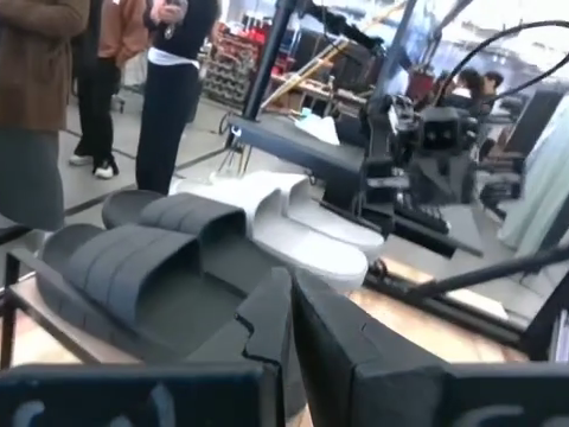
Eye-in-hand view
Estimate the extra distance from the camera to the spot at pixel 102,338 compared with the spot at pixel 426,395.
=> 24.3 centimetres
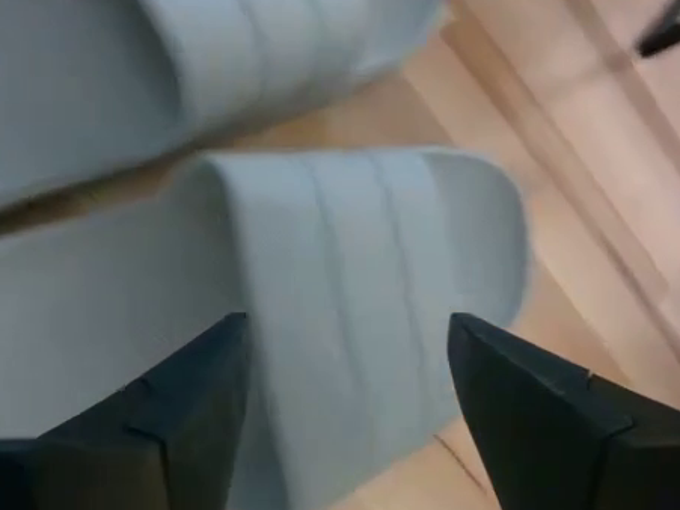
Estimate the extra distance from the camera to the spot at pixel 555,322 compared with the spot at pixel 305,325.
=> 11.3 centimetres
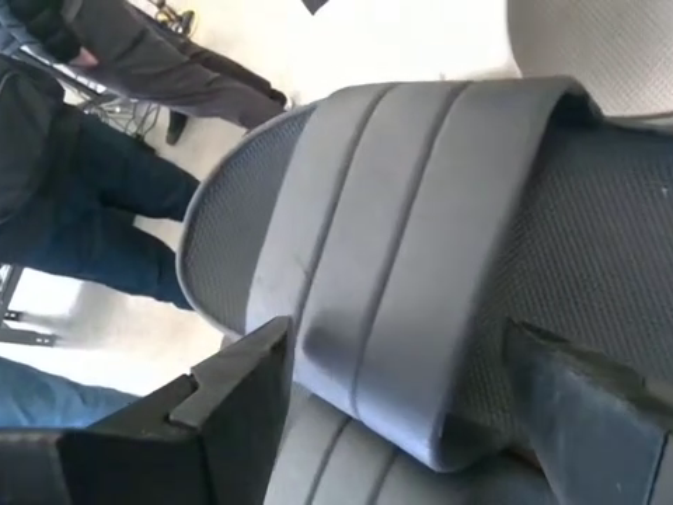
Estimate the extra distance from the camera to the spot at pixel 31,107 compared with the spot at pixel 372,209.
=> 63.1 centimetres
